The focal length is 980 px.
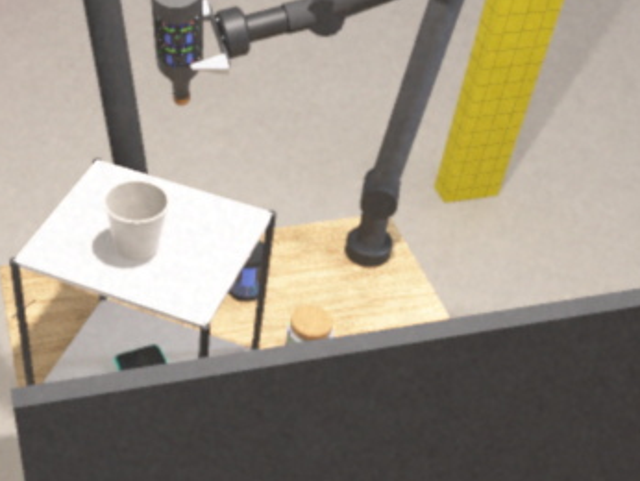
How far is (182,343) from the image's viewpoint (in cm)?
154.0

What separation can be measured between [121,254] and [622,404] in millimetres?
624

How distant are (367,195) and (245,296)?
260 millimetres

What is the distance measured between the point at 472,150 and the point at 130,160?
1.619 meters

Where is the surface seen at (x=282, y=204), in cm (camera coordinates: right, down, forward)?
(-11.5, -10.7, 294.7)

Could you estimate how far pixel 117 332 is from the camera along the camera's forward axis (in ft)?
5.051

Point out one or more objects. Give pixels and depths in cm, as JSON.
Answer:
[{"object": "bottle", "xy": [178, 24], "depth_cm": 142.6}, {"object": "cup", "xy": [135, 206], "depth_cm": 128.0}]

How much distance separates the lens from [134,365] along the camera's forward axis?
1481mm

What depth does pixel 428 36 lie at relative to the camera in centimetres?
146.5

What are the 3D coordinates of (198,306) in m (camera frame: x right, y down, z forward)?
(-0.151, 0.081, 1.213)

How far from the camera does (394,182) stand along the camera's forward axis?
1.640m

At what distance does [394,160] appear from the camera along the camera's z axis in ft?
5.270

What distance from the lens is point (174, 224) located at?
132.2cm

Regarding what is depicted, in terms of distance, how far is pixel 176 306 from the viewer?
3.964ft
